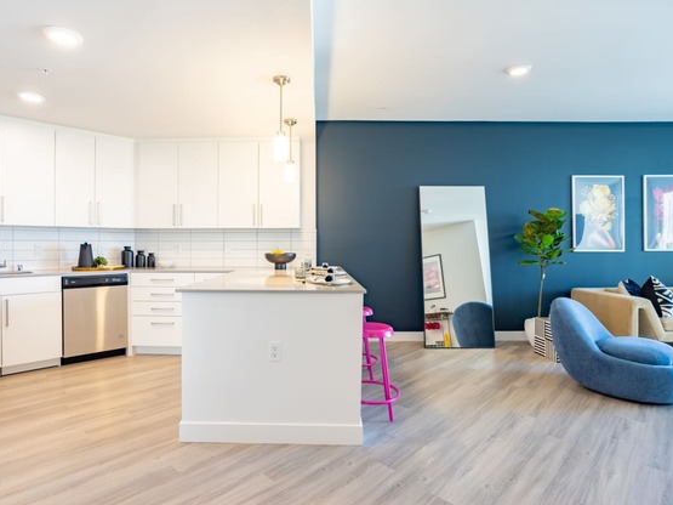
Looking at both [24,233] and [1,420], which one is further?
[24,233]

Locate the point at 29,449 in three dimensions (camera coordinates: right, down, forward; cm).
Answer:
(-174, 112, 208)

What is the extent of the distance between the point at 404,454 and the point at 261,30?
252cm

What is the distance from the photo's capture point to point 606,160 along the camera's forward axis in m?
4.85

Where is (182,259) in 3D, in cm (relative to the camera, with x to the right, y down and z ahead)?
(-191, 8, 465)

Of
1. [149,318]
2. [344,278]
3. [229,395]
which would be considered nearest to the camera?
[229,395]

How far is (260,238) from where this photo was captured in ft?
15.4

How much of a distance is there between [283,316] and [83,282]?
266 centimetres

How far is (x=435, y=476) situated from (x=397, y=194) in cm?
334

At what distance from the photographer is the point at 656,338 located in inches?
153

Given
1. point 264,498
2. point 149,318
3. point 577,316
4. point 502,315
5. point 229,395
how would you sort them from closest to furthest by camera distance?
point 264,498, point 229,395, point 577,316, point 149,318, point 502,315

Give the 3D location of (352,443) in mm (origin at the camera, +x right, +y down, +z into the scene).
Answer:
(87, 1103, 2227)

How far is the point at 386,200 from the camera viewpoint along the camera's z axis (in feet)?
15.6

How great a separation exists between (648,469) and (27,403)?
3937mm

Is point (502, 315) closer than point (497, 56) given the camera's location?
No

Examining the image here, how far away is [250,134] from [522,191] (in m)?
3.31

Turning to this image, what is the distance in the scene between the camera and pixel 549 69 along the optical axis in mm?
3406

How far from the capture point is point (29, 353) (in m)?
3.37

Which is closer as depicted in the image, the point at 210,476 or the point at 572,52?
the point at 210,476

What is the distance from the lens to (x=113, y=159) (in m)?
4.15

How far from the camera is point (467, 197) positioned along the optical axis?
4.73 m

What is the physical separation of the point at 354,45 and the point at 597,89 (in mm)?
2557

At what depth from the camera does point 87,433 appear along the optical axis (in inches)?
89.7
